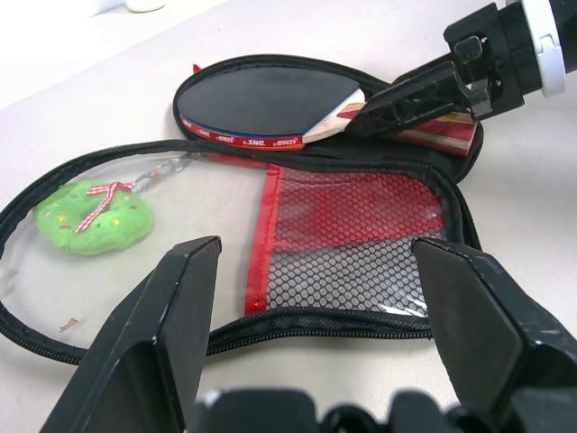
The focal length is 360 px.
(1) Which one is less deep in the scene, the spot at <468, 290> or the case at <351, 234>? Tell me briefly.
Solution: The spot at <468, 290>, I think.
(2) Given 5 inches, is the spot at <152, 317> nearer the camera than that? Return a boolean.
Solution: true
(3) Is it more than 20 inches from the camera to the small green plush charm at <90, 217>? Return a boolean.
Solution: false
